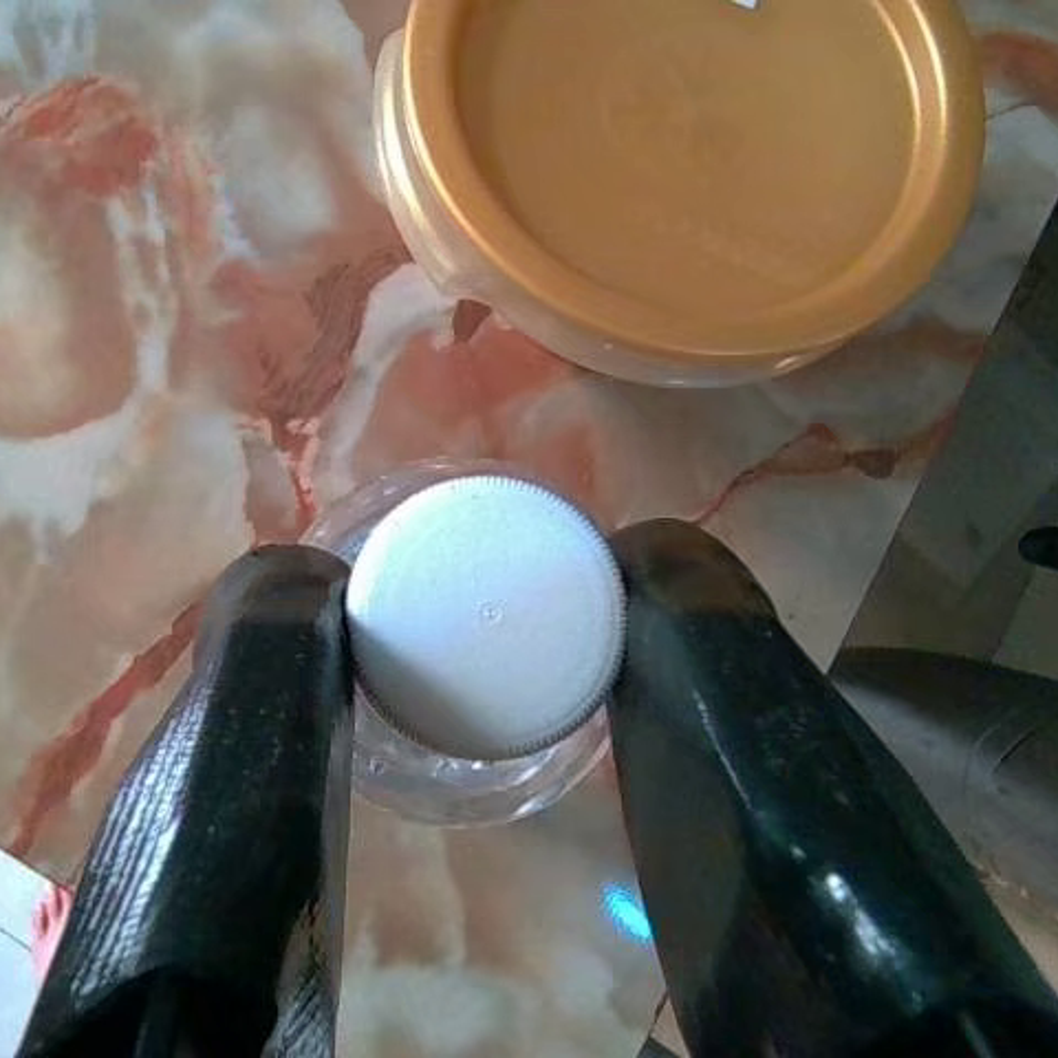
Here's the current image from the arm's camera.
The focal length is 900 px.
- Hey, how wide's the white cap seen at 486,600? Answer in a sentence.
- My estimate is 2.6 cm.
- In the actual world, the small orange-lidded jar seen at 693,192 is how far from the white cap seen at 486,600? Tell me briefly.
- About 14.0 cm apart.
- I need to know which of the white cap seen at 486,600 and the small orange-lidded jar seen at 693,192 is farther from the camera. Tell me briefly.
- Looks like the small orange-lidded jar.
